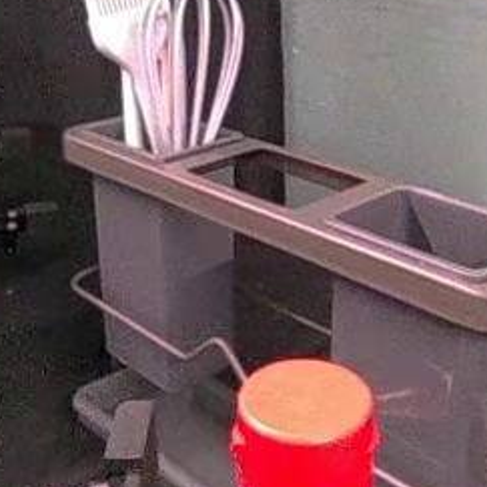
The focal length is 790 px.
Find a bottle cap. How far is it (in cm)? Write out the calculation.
Position in the image: (307, 439)
Opposite edges: (233, 444), (377, 444)
Apparent span = 377 − 233 = 144 px
Real span ≈ 3.0 cm
Depth = focal length × real span ÷ apparent span = 790 × 3.0 ÷ 144 = 16.5 cm
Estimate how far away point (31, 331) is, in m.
0.505
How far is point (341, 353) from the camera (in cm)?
28.8
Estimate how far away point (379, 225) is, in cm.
29.7
